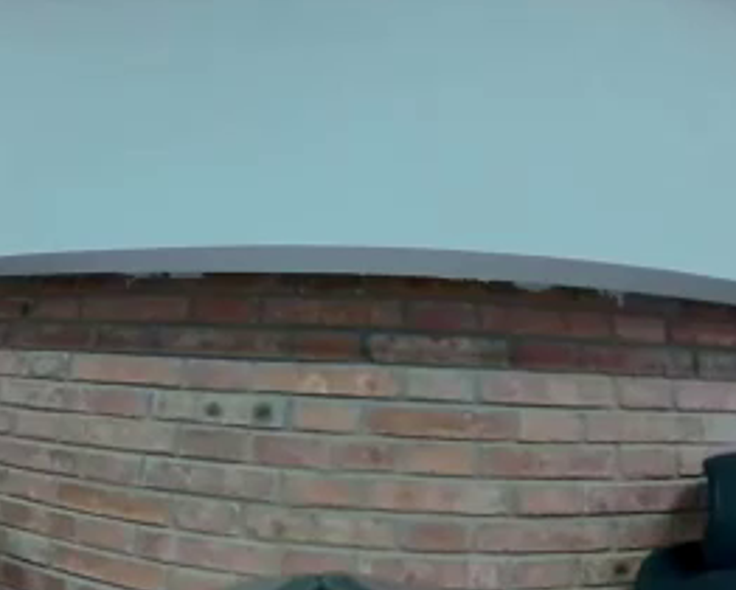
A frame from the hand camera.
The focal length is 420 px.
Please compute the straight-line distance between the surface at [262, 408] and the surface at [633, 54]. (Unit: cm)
roughly 99.9 centimetres
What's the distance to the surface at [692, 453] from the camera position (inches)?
25.1 inches.
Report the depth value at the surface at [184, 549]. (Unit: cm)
Depth: 56.7 centimetres.
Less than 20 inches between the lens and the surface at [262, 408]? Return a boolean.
False
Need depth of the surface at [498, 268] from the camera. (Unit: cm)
Estimated at 65.1 centimetres.
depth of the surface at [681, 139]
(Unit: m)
About 0.700 metres.
